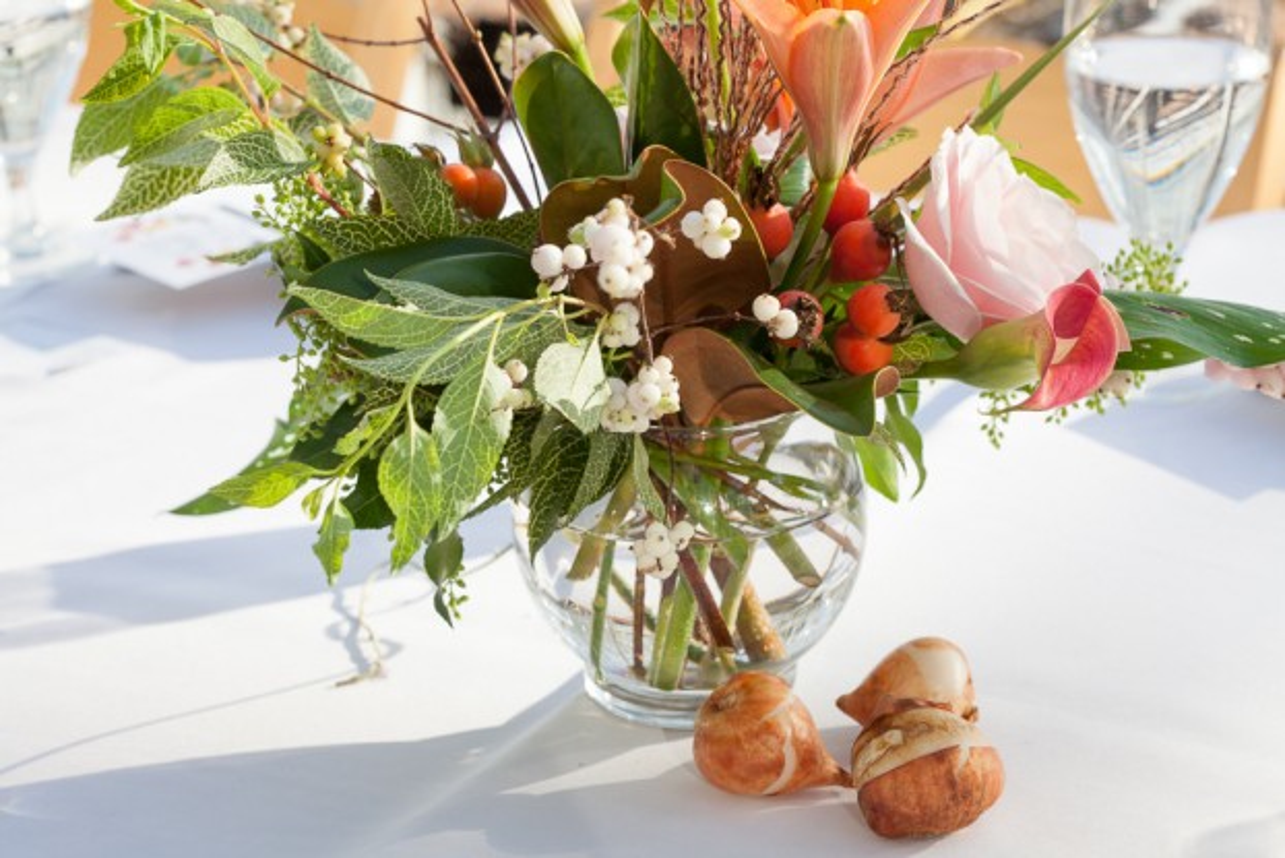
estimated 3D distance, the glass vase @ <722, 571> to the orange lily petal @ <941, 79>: 9.9 inches
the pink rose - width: 3.2 inches
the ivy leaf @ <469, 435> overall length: 2.7 inches
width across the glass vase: 6.3 inches
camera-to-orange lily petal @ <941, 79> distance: 45.1 inches
